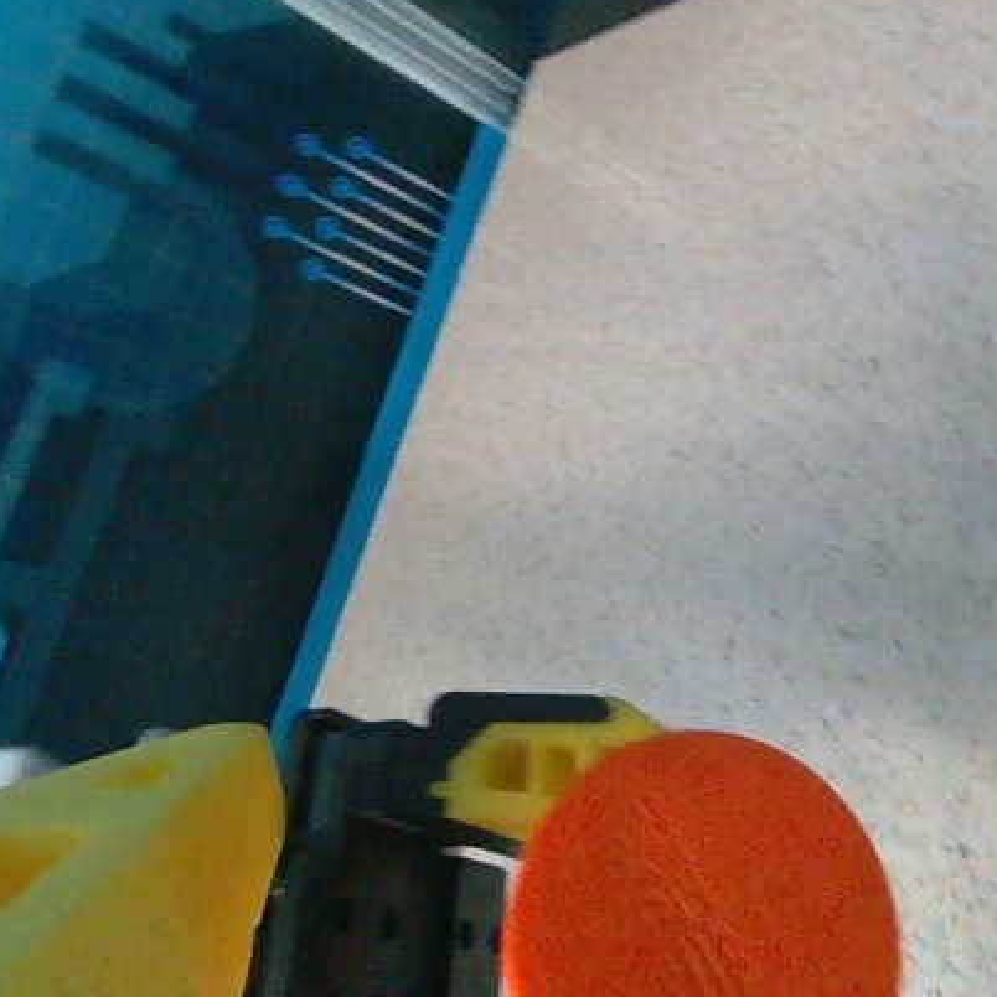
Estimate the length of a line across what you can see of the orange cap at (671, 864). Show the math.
Actual span ≈ 4.7 cm
Endpoints: (522, 864), (881, 864)
Span in pixels = 881 - 522 = 359 px
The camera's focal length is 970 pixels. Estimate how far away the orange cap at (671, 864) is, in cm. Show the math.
Distance = focal length * actual span / span in pixels = 970 * 4.7 / 359 = 12.7 cm
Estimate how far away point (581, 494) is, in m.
0.563
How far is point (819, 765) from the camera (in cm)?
38.3
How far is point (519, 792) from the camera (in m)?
0.199
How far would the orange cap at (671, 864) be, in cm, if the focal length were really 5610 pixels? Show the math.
Distance = focal length * actual span / span in pixels = 5610 * 4.7 / 359 = 73.4 cm
